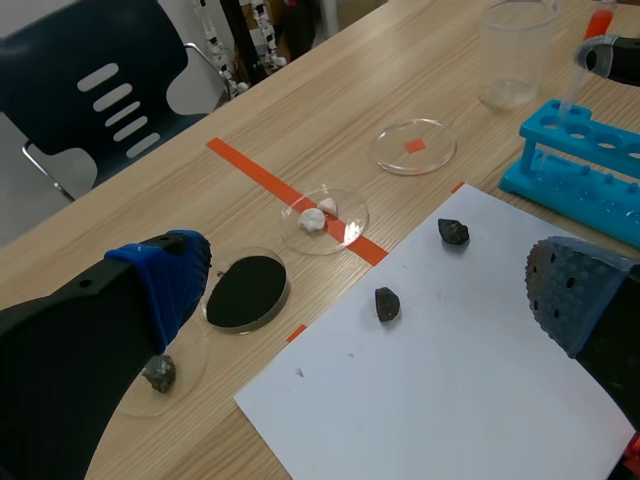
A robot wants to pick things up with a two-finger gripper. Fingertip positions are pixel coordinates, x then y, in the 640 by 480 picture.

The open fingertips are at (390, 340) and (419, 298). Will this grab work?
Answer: No

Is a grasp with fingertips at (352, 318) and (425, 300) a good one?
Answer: Yes

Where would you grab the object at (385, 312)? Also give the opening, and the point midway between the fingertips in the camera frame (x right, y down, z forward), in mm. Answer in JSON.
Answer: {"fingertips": [[364, 310], [413, 304]], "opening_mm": 41, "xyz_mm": [54, 50, 324]}

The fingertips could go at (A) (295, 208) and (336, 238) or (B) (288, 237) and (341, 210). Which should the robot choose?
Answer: A

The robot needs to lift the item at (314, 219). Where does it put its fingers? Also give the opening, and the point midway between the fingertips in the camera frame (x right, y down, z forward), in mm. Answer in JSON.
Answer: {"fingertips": [[297, 215], [332, 229]], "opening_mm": 45, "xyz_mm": [-9, -25, 402]}

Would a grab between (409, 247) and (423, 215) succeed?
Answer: No

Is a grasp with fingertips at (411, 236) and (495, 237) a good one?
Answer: Yes

